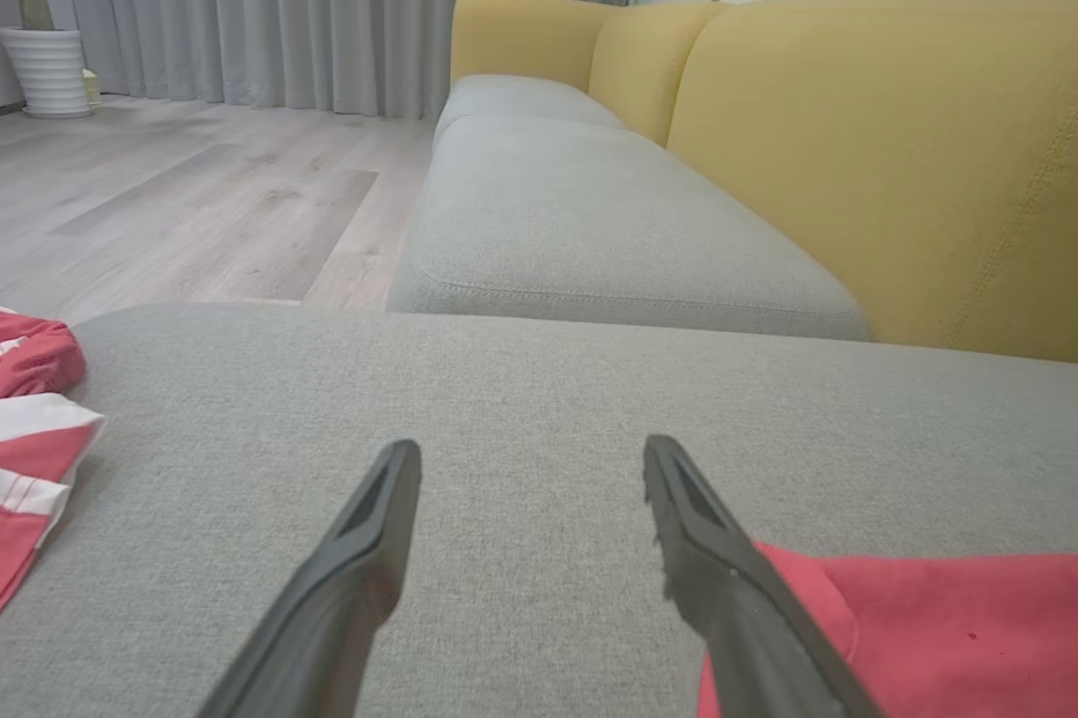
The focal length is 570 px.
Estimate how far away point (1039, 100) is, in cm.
52.3
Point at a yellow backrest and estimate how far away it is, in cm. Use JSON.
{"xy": [946, 139], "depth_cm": 61.8}
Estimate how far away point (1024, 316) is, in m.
0.59
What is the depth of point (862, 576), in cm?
21.2
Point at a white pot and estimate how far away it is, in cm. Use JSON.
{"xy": [50, 69], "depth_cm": 247.3}
